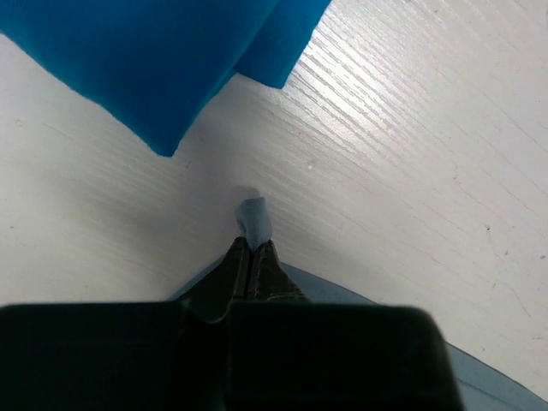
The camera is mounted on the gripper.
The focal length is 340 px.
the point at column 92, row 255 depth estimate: 14 cm
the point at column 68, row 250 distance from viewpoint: 14 cm
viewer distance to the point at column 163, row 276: 15 cm
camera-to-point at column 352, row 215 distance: 14 cm
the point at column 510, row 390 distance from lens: 19 cm
